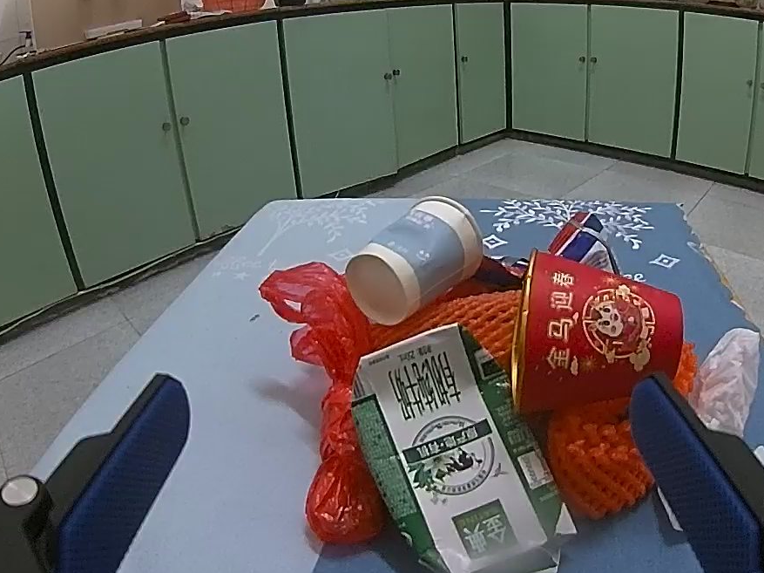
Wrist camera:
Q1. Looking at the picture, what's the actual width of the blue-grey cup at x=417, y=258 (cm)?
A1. My estimate is 5.6 centimetres.

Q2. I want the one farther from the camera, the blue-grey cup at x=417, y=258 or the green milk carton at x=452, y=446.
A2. the blue-grey cup

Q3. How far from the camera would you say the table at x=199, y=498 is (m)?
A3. Depth: 0.285 metres.

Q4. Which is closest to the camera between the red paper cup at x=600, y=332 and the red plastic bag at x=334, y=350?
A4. Should be the red paper cup.

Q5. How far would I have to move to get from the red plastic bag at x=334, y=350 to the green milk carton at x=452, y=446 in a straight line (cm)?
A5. The distance is about 10.2 centimetres.

